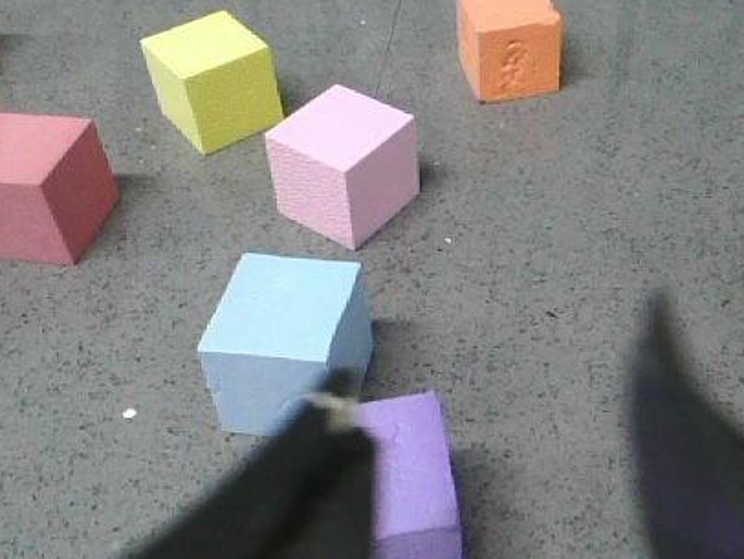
- jaw tips to the smooth blue block at pixel (292, 319) forward along the gripper's axis (inches): 10.1
- lateral correction for the smooth blue block at pixel (292, 319): left
